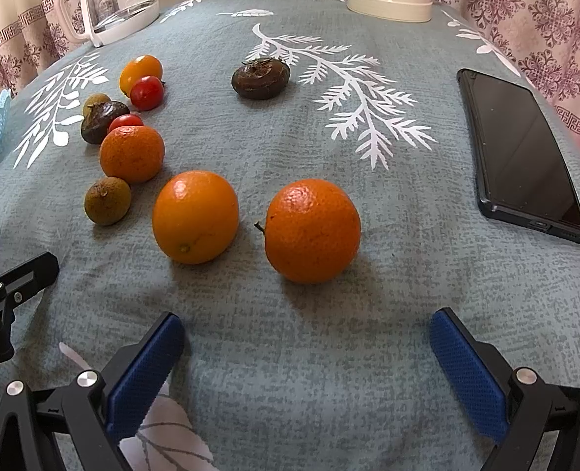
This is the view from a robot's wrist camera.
Input: What is the distance between the point at x=186, y=309 and the point at x=524, y=120, measured point to point? Use mm.
Output: 247 mm
Input: What distance is the phone from the camera at? Use mm.
Output: 143 mm
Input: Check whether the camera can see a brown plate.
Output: nope
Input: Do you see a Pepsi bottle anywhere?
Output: nope
